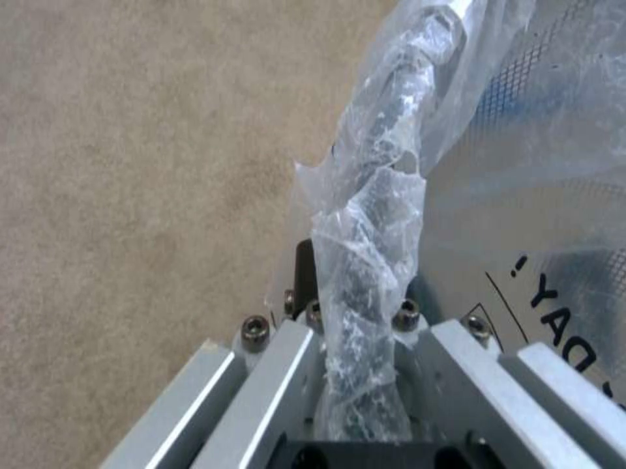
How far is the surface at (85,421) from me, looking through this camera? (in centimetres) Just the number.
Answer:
33.3
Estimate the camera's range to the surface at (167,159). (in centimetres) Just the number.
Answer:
44.8
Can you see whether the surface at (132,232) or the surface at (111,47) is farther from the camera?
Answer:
surface at (111,47)
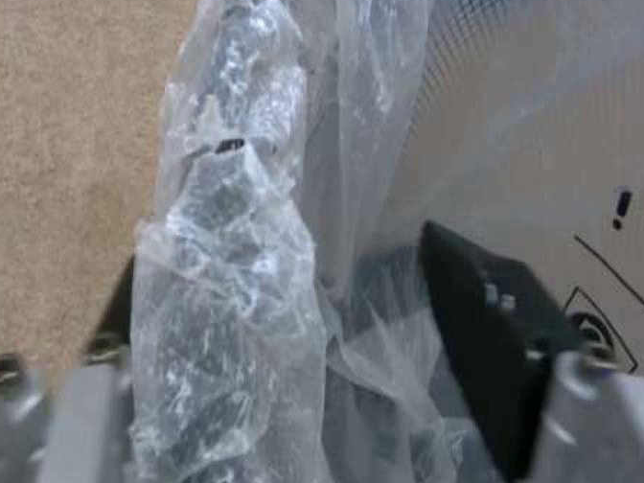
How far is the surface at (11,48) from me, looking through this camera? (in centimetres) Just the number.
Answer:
36.6
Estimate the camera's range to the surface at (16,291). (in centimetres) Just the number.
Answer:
31.6
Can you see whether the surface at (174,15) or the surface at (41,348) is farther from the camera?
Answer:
surface at (174,15)
